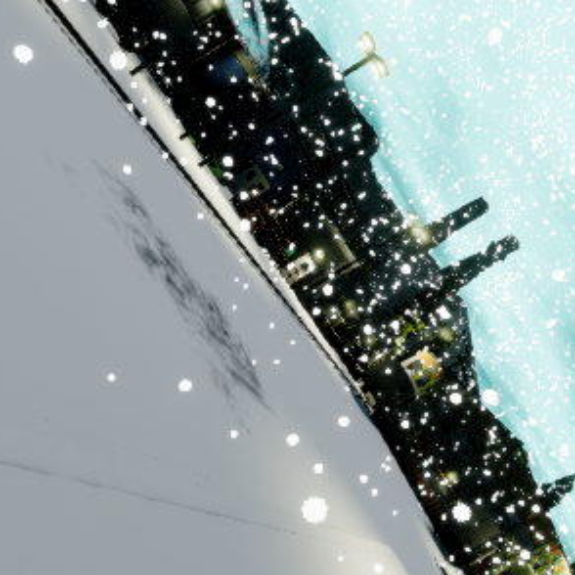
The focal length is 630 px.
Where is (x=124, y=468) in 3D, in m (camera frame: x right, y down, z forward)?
(-1.46, 1.64, 5.57)

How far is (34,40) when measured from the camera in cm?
1422

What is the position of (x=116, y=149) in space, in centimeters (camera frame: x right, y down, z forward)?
(-410, -325, 1568)

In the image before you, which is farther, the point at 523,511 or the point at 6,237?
the point at 523,511

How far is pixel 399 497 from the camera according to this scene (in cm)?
3403

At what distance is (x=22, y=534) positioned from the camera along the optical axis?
3.88 metres

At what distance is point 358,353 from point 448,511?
16.9 metres

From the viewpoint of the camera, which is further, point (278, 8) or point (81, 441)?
point (278, 8)

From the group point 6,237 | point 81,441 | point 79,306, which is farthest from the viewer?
point 79,306

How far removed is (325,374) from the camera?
34.4 metres

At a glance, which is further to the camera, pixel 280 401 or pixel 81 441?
pixel 280 401

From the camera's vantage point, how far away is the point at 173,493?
6186mm

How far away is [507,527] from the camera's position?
171 ft

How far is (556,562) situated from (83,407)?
54531 millimetres

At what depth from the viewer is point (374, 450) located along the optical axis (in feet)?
118

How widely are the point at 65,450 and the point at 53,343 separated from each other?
191 centimetres

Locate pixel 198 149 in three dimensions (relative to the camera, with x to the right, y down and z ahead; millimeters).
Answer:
(-4994, -7691, 36833)

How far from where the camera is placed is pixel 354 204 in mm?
52593

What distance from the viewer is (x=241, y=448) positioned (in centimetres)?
1056

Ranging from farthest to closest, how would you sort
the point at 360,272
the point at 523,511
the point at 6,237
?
1. the point at 523,511
2. the point at 360,272
3. the point at 6,237

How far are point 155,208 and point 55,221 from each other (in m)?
7.36

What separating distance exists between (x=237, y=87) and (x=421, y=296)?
93.2 ft

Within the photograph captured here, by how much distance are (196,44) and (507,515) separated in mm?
45172
